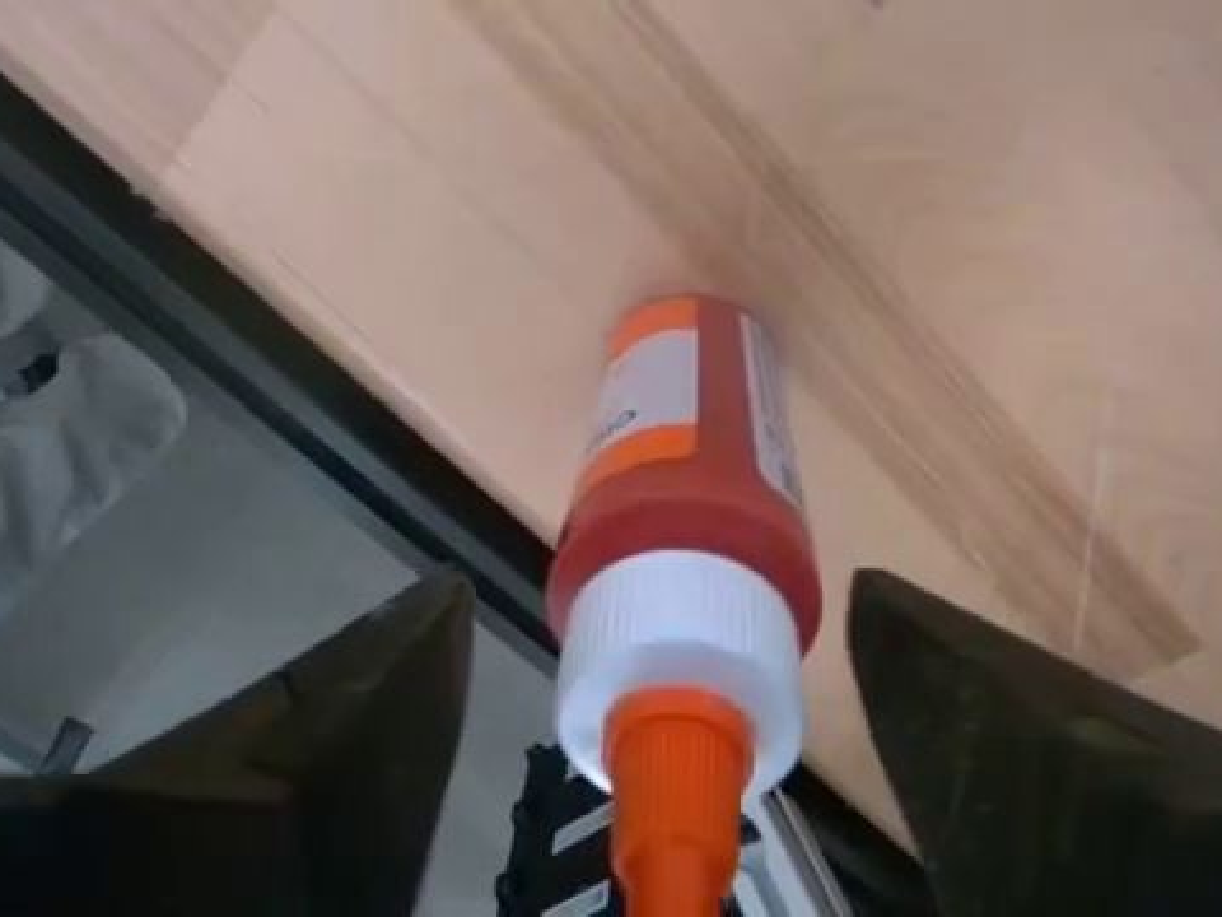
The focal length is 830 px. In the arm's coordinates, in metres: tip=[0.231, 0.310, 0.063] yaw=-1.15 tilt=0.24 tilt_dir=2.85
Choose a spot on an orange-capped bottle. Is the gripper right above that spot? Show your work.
Orange-capped bottle: at (681, 520)
Going straight down, the gripper lands at: (703, 379)
Error right in the picture ~ 0.000 m
Error up in the picture ~ 0.021 m (measured parallel to the ground, though from here the point appears below the landing spot)
Picture right, in the arm's axes = (cos(yaw), sin(yaw)) = (cos(-1.15), sin(-1.15)) = (0.408, -0.913)
Picture up, in the arm's axes = (-sin(yaw), cos(yaw)) = (0.913, 0.408)
Move = error right * picture right + error up * picture up = 0.000 * (0.408, -0.913) + 0.021 * (0.913, 0.408) = (0.019, 0.009) m
New position = tip + move = (0.231, 0.310) + (0.019, 0.009) = (0.250, 0.319) m
Distance to move = sqrt(0.019**2 + 0.009**2) = 0.021 m
Lined up (within 0.02 m)? 0.021 >= 0.02, so no
